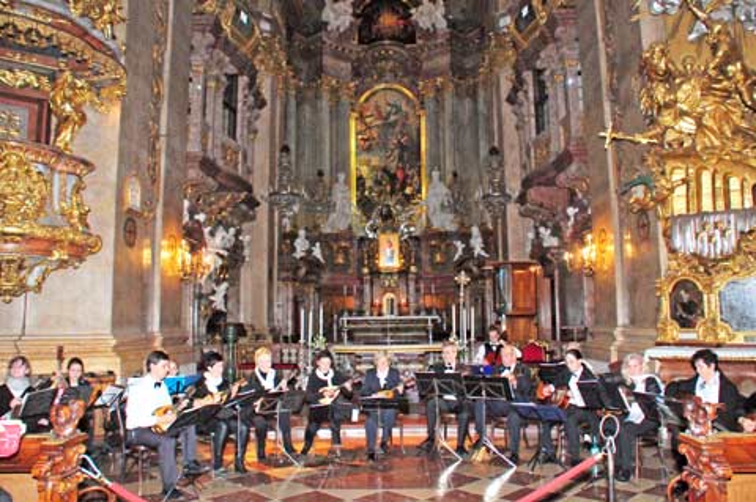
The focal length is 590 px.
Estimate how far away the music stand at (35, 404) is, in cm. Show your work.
Edge pixels: (21, 420), (56, 389)
True size ~ 41.6 cm
Size in the image = sqrt((56 - 21)**2 + (420 - 389)**2) = 47 px
Depth = focal length * true size / size in the image = 590 * 41.6 / 47 = 522.2 cm
